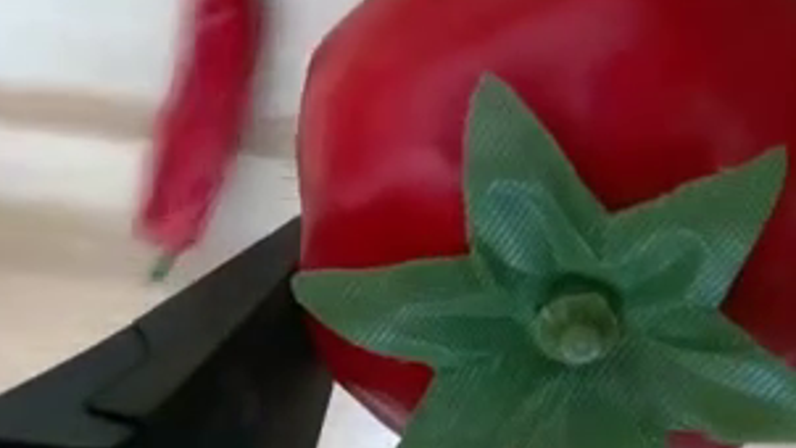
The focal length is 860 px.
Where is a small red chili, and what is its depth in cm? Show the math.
Pixel: (196, 96)
Opposite edges: (165, 101), (242, 118)
Size in the image = √((242 − 165)² + (118 − 101)²) = 79 px
Actual size ≈ 1.2 cm
Depth = focal length × actual size ÷ size in the image = 860 × 1.2 ÷ 79 = 13.1 cm
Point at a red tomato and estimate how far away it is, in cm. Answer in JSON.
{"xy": [602, 167], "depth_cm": 7.3}
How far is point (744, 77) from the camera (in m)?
0.074
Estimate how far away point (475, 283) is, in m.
0.075
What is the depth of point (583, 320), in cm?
7.1
